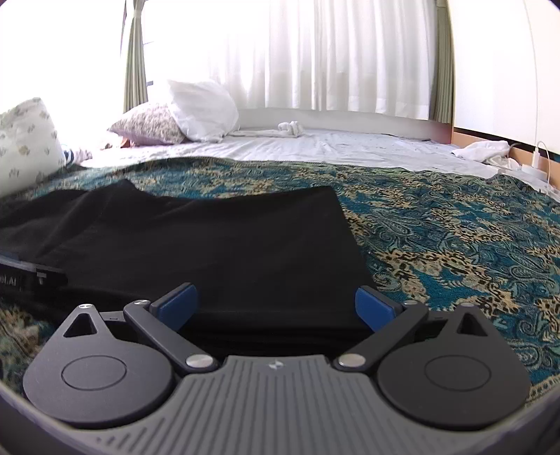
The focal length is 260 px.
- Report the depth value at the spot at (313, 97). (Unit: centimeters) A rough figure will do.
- Around 156 centimeters.
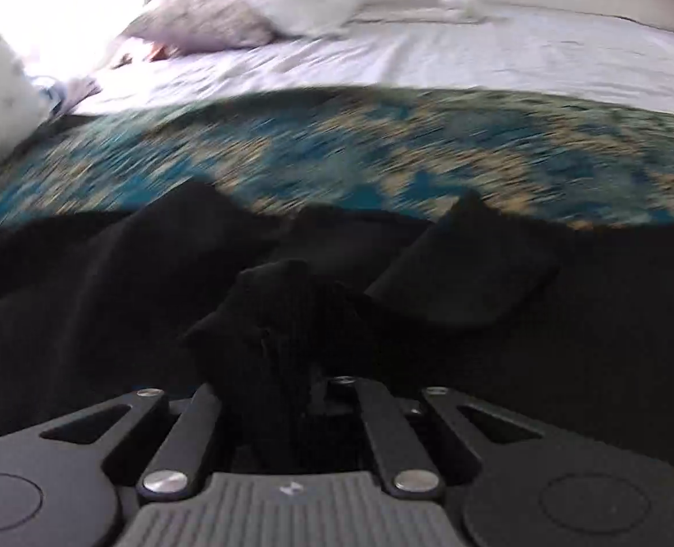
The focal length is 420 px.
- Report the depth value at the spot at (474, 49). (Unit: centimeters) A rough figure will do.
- Around 70 centimeters.
